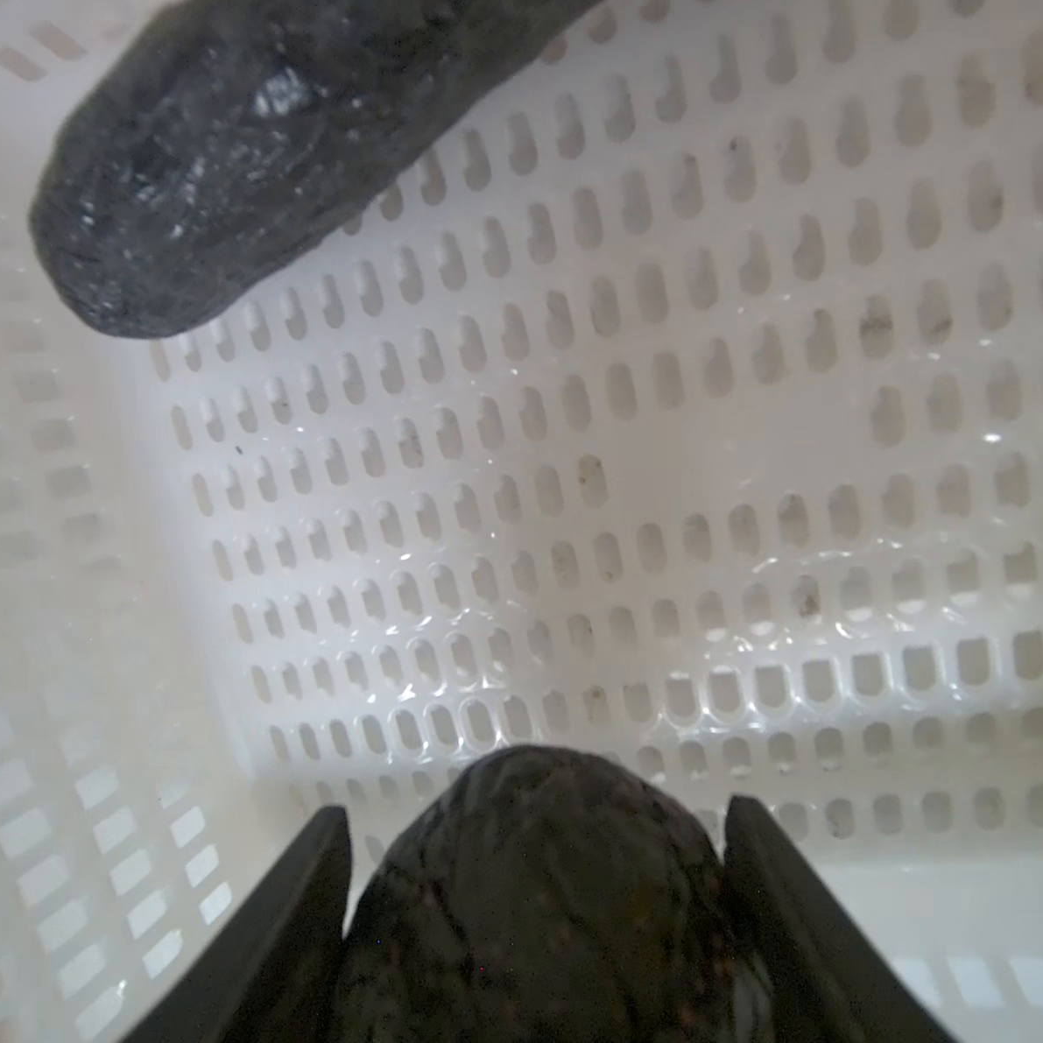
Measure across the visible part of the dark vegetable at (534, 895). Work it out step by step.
True size ~ 4.8 cm
Endpoints: (363, 895), (722, 895)
Size in the image = 722 - 363 = 359 px
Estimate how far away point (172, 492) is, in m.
0.149
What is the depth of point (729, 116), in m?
0.106
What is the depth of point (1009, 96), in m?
0.098
